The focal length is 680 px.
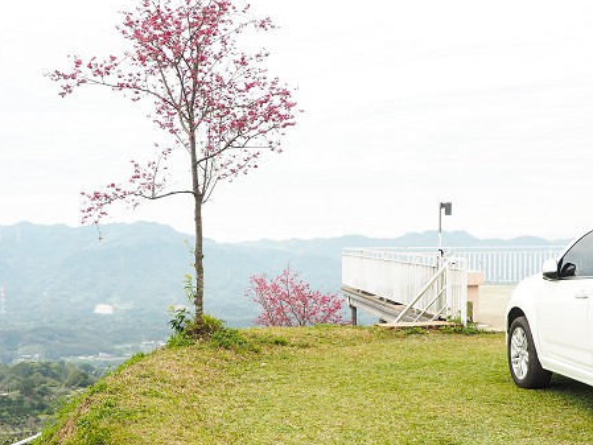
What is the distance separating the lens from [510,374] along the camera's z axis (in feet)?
28.6

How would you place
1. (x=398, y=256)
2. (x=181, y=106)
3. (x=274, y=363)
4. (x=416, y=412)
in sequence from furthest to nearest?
(x=398, y=256) → (x=181, y=106) → (x=274, y=363) → (x=416, y=412)

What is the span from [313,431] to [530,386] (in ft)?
9.50

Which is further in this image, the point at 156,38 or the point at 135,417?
the point at 156,38

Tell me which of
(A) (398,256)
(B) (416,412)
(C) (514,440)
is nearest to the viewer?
(C) (514,440)

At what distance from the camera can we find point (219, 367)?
31.9 ft

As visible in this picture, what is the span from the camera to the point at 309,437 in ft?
20.1

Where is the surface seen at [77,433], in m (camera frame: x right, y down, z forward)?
(-2.27, 2.19, 6.80)

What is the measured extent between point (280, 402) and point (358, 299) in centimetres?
1209

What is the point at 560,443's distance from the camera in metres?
5.78

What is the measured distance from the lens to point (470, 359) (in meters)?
9.97

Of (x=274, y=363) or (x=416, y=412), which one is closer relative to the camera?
(x=416, y=412)

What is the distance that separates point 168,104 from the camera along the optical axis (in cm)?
1209

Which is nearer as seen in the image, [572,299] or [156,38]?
[572,299]

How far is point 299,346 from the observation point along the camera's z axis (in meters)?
11.7

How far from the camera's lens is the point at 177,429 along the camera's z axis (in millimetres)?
6241

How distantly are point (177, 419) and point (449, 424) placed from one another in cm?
269

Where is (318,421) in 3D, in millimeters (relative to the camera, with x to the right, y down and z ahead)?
(225, 2014, 6714)

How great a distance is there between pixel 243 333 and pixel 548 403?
6.21 metres

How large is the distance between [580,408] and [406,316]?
334 inches

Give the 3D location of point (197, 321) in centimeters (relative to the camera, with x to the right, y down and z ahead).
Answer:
(-171, 171, 1150)

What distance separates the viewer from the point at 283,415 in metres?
7.03

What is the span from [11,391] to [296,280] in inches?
1643
